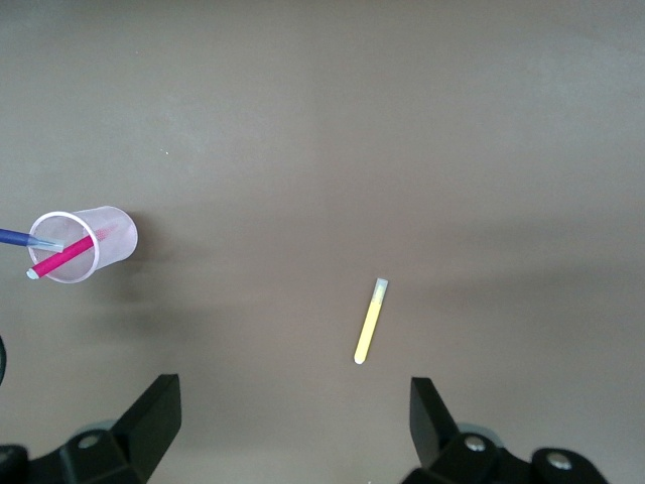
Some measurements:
1. Relative move from jaws to the holder seen at (106, 236)?
left 26 cm / up 3 cm / forward 34 cm
2. Does the yellow pen seen at (368, 321) appear on the left or right relative to the tool tip?
right
3. From the fingertips, how far forward (along the gripper axis) is the yellow pen seen at (368, 321)?
around 40 cm
